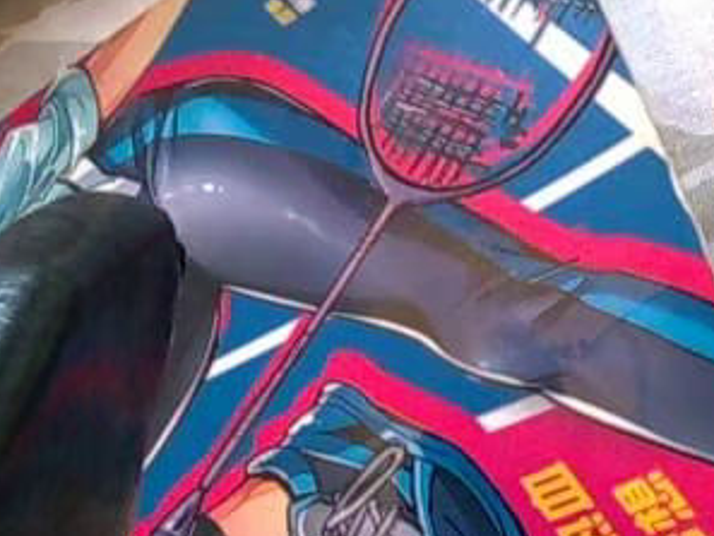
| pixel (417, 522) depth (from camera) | 4 inches. |
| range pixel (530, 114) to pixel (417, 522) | 2 inches. |
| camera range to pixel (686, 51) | 5 inches. |
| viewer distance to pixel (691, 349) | 4 inches. |
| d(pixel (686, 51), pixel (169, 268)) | 3 inches. |
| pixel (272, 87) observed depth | 6 inches. |
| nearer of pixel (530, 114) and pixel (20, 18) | Pixel (530, 114). |
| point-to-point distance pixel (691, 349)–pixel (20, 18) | 8 inches. |
